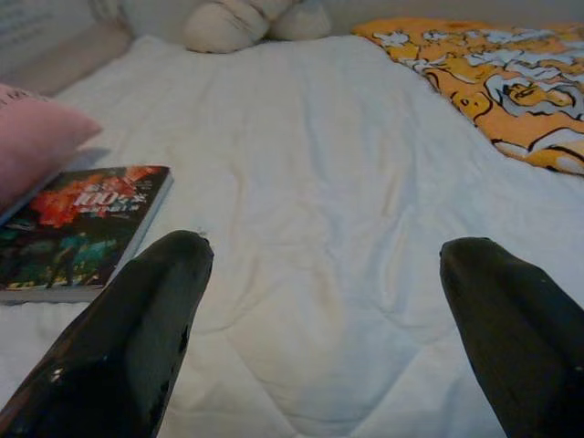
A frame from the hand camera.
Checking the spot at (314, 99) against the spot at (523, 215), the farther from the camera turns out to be the spot at (314, 99).
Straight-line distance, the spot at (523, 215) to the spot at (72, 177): 19.3 inches.
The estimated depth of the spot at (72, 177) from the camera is 16.5 inches.
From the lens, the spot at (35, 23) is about 29.9 inches away.
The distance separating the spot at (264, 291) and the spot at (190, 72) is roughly 26.6 inches.
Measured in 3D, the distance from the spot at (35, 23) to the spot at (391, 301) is 35.8 inches.
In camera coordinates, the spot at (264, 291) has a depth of 11.5 inches.
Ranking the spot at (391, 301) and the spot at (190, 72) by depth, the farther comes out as the spot at (190, 72).
